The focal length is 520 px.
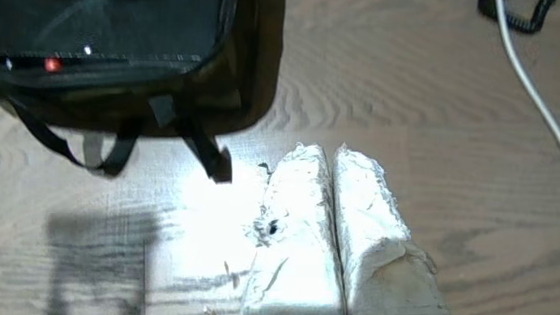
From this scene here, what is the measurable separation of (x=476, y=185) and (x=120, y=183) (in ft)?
1.446

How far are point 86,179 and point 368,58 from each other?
0.389 meters

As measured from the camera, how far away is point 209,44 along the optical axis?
1.749 feet

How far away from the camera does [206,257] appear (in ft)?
2.075

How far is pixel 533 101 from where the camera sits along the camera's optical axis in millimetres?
653

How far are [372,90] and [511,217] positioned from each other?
0.230m

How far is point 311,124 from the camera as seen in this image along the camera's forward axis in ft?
2.175

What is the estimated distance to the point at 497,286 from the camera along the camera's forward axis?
608 millimetres

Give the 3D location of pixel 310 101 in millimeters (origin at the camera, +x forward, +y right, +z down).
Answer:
(670, 39, -69)

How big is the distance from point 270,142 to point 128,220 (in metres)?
0.201

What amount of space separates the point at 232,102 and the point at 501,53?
0.345 m

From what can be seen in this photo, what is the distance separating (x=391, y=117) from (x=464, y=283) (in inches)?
8.67

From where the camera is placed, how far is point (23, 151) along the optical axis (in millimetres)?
677

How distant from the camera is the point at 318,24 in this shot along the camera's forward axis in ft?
2.272

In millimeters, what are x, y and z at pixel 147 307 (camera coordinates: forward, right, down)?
(623, -159, 182)

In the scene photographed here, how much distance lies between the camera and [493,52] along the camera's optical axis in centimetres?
67.0

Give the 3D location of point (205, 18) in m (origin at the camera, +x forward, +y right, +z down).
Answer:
(0.539, -0.074, -0.138)

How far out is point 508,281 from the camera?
60.8 centimetres
